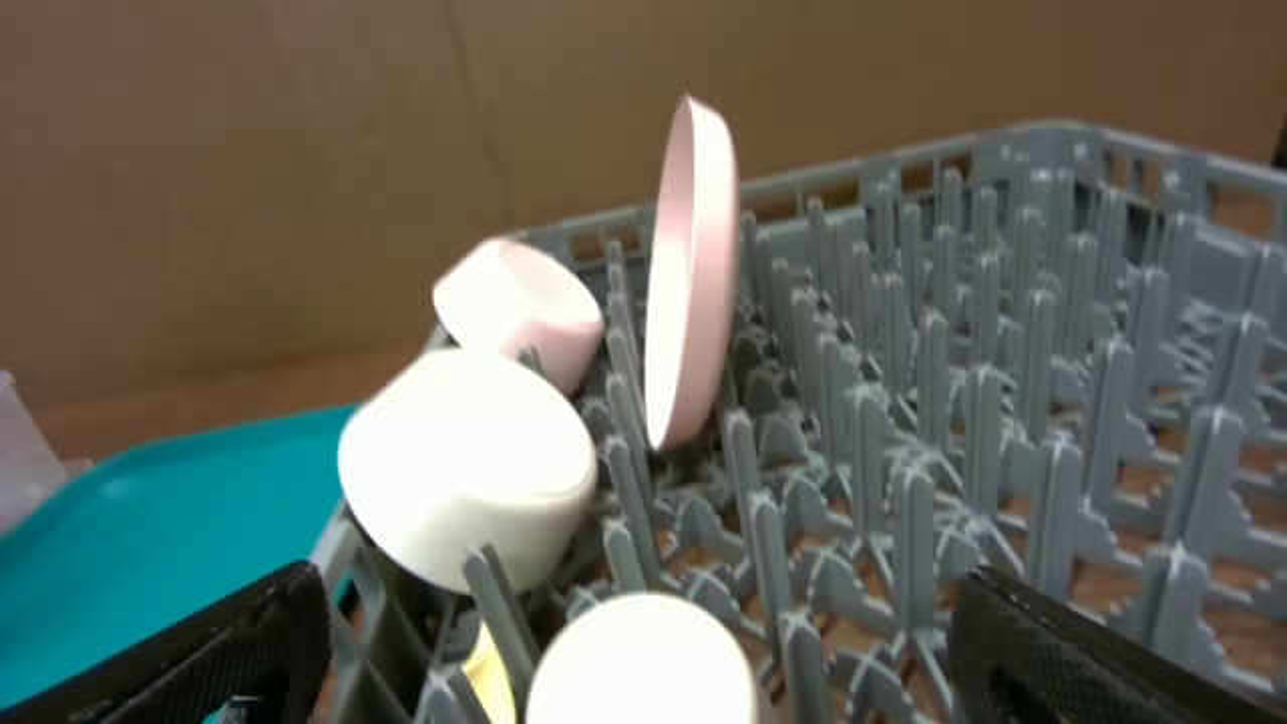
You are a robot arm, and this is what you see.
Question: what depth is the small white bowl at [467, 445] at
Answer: 0.267 meters

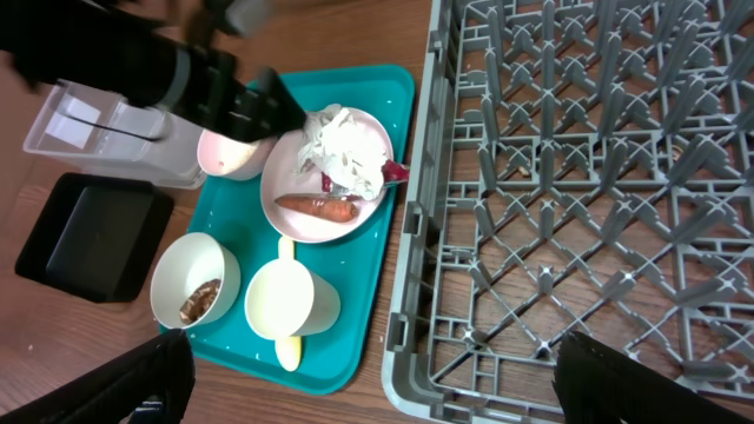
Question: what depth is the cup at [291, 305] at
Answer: 0.371 meters

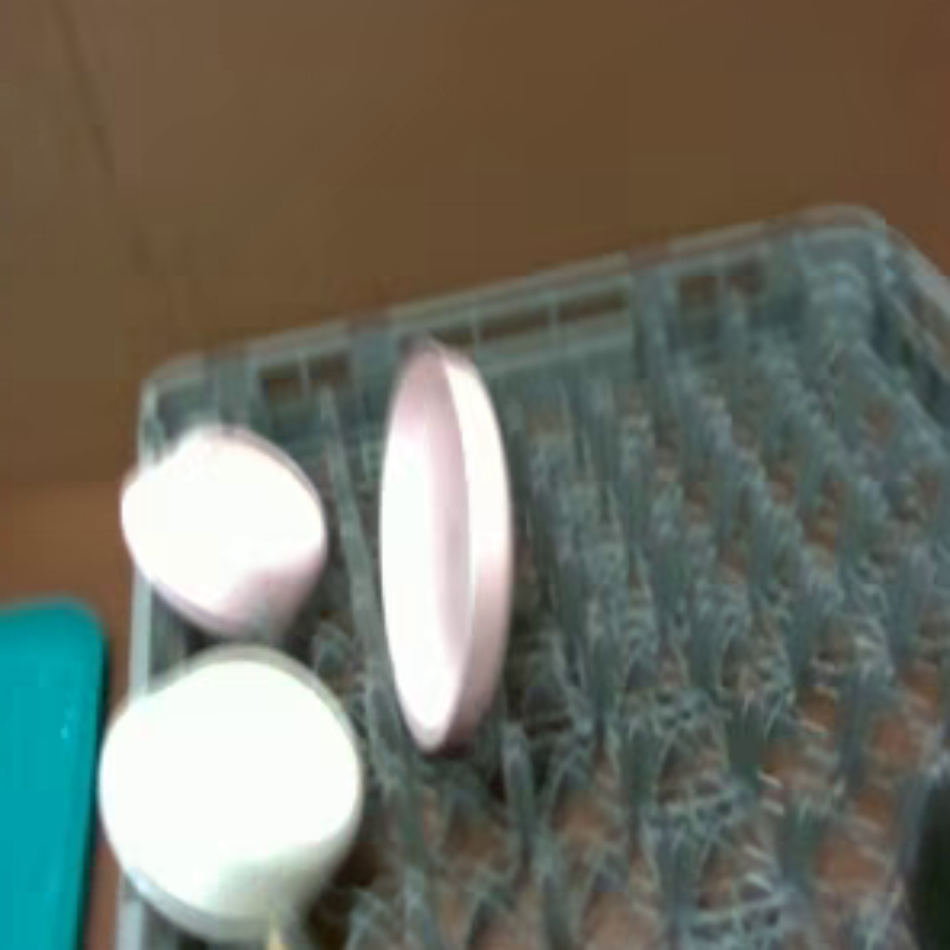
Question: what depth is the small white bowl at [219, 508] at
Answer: 0.539 meters

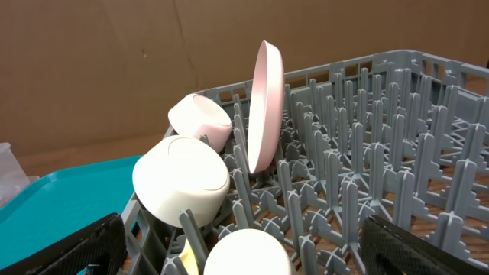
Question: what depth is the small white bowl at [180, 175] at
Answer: 0.266 meters

